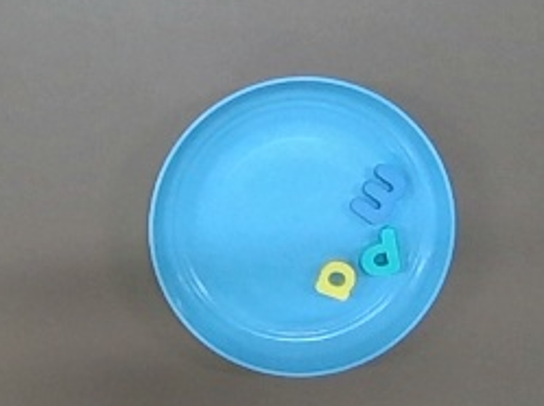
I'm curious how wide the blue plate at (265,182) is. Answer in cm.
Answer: 19.6 cm.
